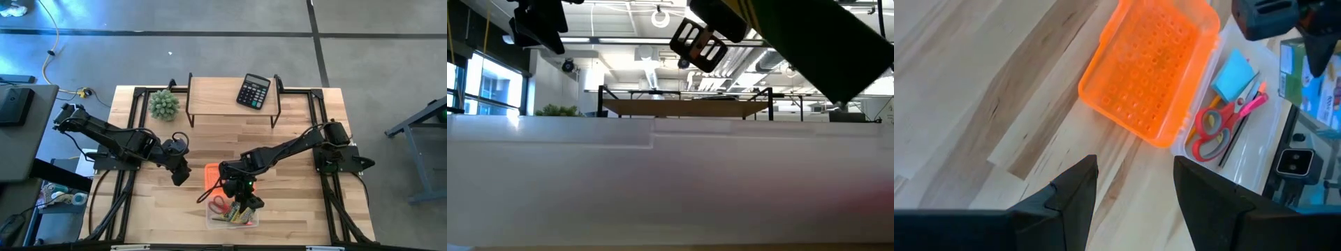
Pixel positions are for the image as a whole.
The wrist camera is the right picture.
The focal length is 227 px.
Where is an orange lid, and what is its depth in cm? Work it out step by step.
Pixel: (1149, 69)
Edge pixels: (1099, 37), (1199, 82)
Size in the image = sqrt((1199 - 1099)^2 + (82 - 37)^2) = 110 px
Physical size: about 14.1 cm
Depth = focal length * physical size / size in the image = 227 * 14.1 / 110 = 29.1 cm
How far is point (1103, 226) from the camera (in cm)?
26.6
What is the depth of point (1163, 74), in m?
0.31
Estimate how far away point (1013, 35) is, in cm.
25.7
